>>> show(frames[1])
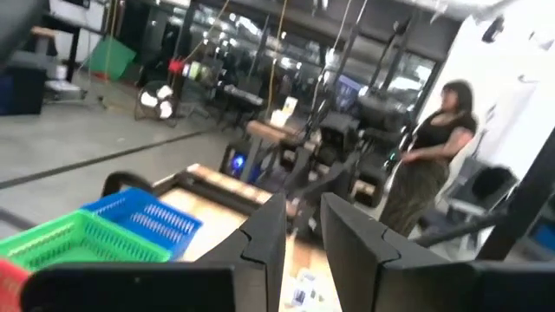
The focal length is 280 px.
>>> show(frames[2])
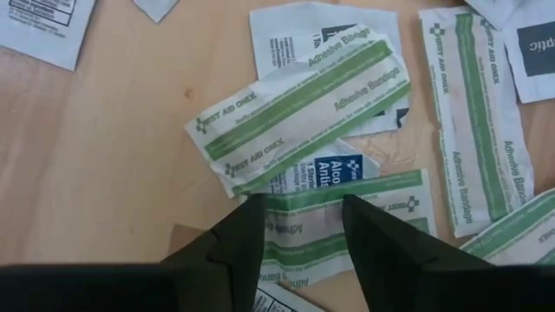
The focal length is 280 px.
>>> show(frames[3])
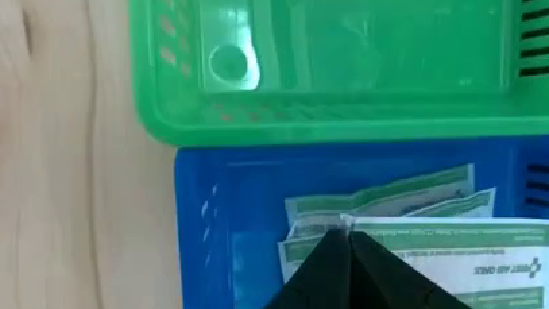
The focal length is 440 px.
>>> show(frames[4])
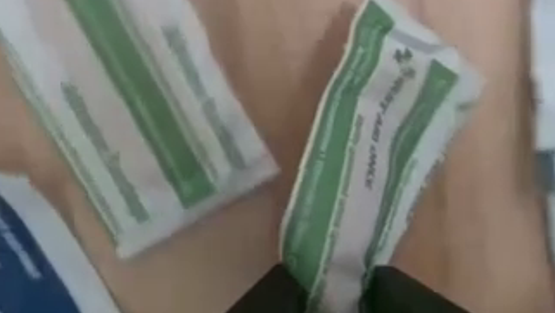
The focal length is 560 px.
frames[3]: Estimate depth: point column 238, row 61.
15cm
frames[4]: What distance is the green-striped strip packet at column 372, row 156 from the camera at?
10cm
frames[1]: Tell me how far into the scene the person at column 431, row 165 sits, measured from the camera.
194cm
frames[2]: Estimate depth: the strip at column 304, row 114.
11cm
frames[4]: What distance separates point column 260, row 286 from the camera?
9cm
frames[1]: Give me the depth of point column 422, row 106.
416cm
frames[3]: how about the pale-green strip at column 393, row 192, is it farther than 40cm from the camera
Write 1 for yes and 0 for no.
0
